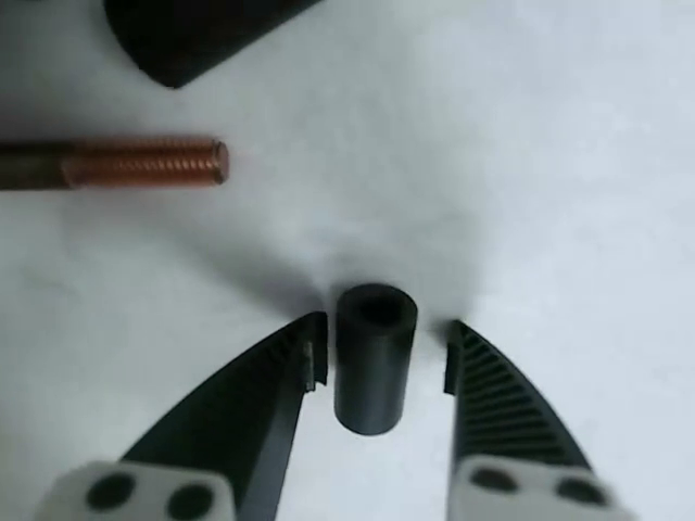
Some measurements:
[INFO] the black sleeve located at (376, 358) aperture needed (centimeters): 1.8
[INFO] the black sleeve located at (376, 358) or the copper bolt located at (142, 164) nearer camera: copper bolt
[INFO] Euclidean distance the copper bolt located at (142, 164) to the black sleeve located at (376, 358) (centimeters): 6.5
